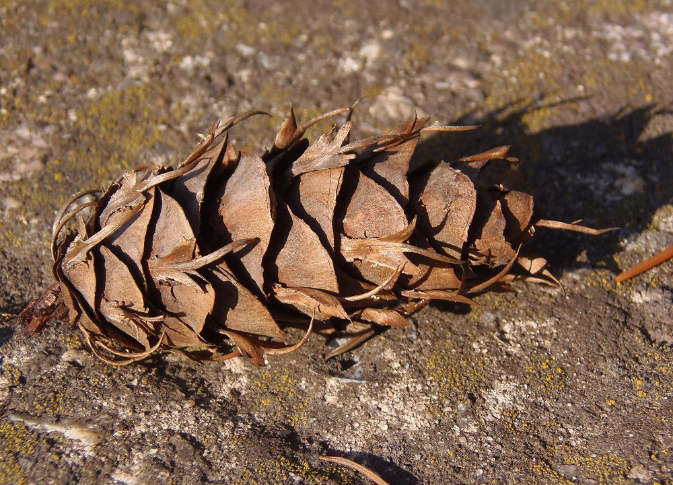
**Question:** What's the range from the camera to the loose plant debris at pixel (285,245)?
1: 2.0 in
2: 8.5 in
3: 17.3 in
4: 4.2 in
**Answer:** 4

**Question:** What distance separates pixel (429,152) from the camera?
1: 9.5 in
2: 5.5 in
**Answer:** 2

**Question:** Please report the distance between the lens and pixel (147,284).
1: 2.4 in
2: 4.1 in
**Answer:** 2

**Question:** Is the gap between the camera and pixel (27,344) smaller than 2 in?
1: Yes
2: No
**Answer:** 2

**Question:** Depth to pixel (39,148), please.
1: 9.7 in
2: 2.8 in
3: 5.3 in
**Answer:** 3

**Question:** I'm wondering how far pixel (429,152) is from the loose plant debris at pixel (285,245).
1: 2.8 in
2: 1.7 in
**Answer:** 2

